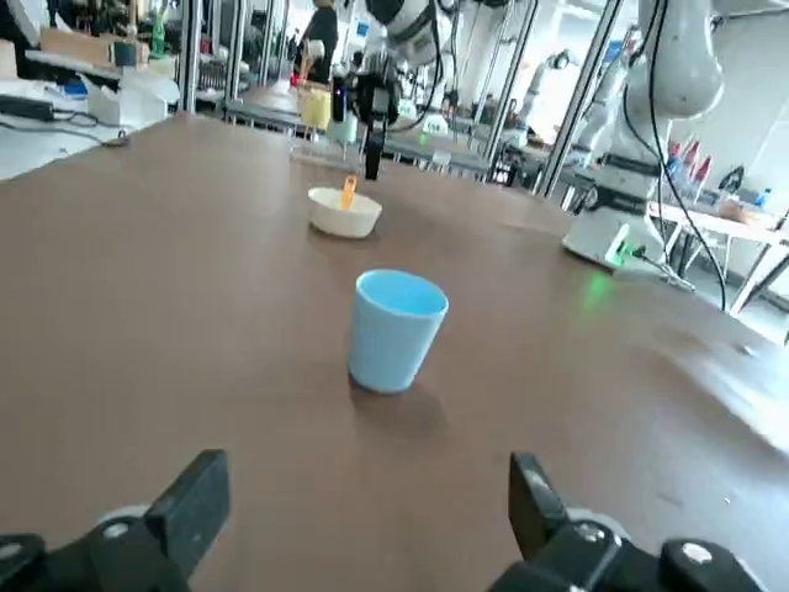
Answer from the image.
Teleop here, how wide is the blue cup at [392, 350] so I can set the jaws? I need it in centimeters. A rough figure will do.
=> 6 cm or so.
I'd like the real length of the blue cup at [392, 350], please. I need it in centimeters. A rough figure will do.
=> I'd say 10 cm.
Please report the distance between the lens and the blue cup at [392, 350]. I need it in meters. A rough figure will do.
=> Estimated at 0.37 m.
